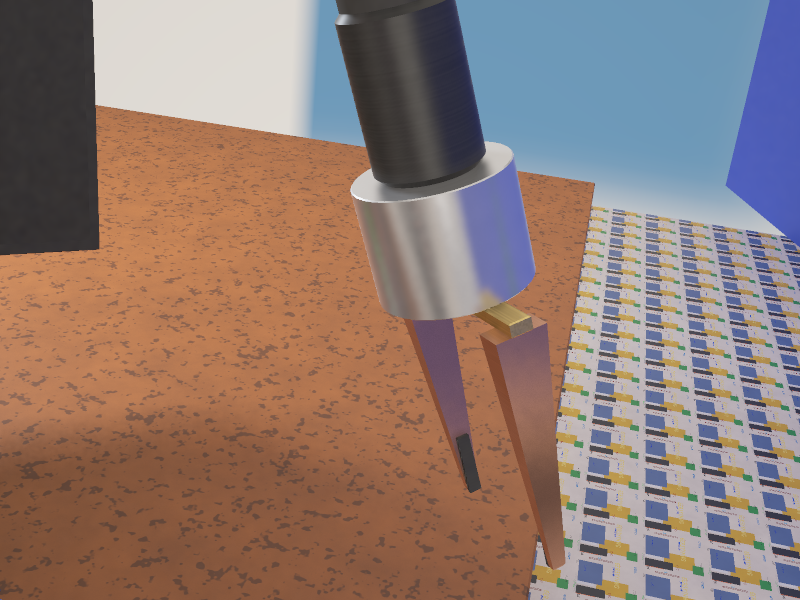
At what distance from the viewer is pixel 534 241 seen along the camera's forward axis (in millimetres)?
1571

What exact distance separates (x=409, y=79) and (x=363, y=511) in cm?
60.6

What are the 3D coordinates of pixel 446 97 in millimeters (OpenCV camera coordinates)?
(17, -72, 360)

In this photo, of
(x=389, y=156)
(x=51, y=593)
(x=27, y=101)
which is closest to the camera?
(x=389, y=156)

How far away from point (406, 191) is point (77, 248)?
28.25 inches

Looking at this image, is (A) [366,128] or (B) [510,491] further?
(B) [510,491]

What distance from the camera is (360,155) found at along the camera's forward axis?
1908 mm

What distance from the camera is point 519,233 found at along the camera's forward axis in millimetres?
384

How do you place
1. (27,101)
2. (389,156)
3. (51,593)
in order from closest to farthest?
(389,156)
(51,593)
(27,101)

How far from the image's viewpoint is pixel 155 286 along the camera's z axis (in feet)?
4.220

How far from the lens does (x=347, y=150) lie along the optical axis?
6.332ft

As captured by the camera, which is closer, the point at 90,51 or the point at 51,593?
the point at 51,593

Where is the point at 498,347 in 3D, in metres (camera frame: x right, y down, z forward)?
(0.036, 0.017, 0.368)

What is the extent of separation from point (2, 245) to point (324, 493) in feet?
1.302

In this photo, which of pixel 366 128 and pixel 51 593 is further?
pixel 51 593

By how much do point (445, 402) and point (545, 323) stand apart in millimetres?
108

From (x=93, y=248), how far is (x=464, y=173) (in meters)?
0.724

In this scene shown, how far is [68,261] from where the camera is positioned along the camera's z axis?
1.331 metres

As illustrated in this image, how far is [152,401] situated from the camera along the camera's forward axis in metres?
1.032

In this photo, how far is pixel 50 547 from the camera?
81.4 cm

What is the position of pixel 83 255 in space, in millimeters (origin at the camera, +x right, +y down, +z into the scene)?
(-424, -60, 1354)

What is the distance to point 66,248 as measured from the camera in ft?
3.306

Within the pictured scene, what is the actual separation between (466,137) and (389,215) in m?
0.040
